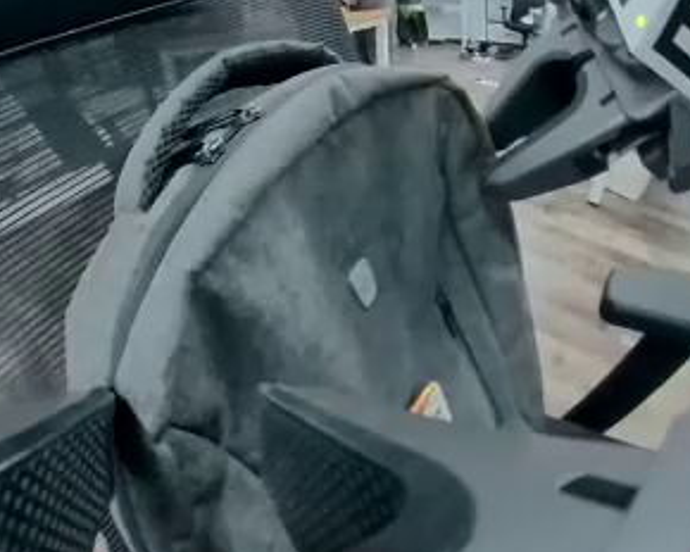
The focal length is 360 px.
What is the depth value of the surface at [481, 77], in meters? 3.385
How far away from the viewer does the surface at [498, 55] sit, in meters? 4.130
How much further from the camera does the surface at [438, 17] appear to be than the surface at [284, 139], in meters? 4.402
For this image, is the surface at [472, 286] less than 0.2 m away from the camera? True or false? False
What's the range from the camera to the surface at [427, 322], in meters? 0.257
